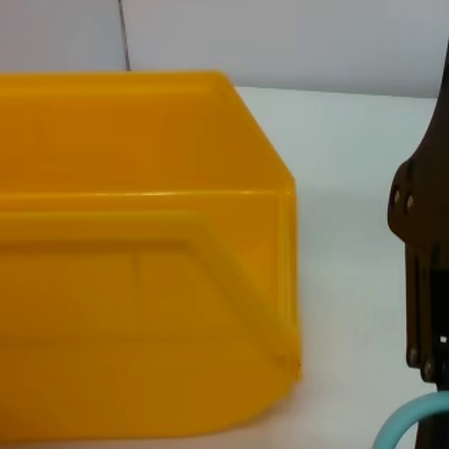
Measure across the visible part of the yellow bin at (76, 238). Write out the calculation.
True size ≈ 16.9 cm
Opposite edges: (66, 76), (71, 438)
Size in the image = √((71 - 66)² + (438 - 76)²) = 362 px
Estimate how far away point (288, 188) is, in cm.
44.0
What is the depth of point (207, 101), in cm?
41.8
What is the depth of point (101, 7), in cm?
70.7
